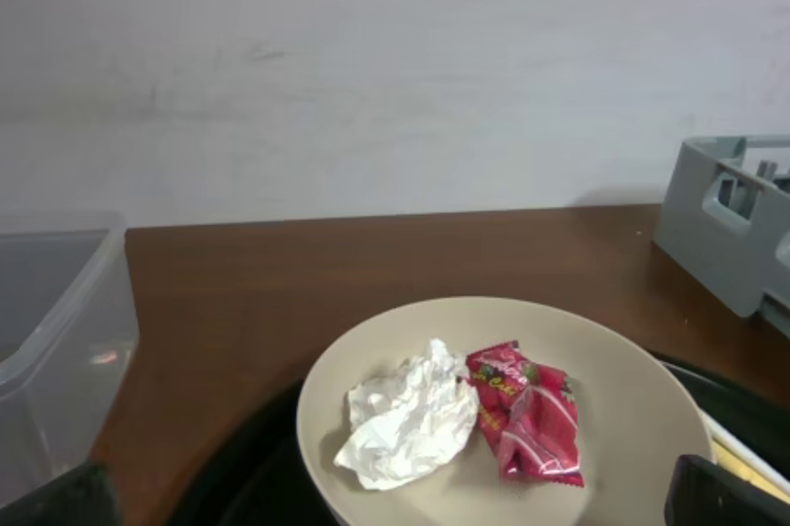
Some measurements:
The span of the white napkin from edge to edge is 5.4 centimeters.
